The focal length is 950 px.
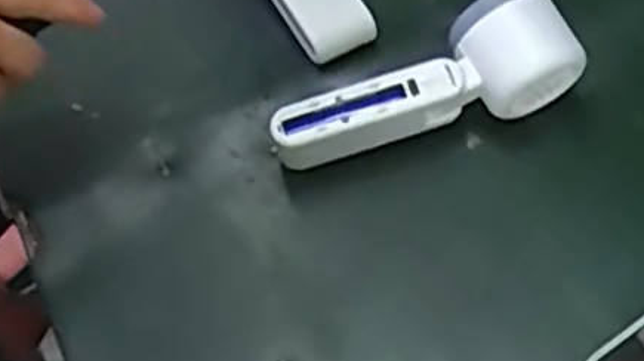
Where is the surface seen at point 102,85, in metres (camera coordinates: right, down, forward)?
(-0.125, -0.054, 0.546)

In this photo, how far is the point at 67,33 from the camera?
19.62 inches

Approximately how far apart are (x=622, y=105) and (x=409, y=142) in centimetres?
12.3

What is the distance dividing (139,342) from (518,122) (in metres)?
0.234

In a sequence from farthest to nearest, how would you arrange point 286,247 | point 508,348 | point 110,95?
1. point 110,95
2. point 286,247
3. point 508,348

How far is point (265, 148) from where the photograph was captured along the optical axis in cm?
52.6

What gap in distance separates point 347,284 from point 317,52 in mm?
141

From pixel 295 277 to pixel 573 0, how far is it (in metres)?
0.244

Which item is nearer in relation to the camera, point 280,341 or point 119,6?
point 280,341

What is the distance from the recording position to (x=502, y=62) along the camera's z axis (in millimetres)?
492

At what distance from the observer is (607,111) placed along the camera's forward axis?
0.529m

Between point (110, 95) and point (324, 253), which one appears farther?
point (110, 95)

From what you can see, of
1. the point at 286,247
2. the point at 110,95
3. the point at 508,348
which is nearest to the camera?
the point at 508,348

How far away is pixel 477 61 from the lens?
0.501 metres

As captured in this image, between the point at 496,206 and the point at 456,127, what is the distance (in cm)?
5.3

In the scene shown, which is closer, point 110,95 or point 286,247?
point 286,247

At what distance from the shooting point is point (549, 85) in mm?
510

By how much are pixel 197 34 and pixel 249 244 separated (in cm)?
14.0

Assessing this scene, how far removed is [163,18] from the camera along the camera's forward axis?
544 mm

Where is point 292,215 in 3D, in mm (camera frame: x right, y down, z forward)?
(-16, 19, 511)

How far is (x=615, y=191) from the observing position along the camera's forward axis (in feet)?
1.632

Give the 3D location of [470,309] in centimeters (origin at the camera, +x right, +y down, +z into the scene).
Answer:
(7.3, 6.4, 46.8)

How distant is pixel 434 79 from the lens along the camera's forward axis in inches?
19.28
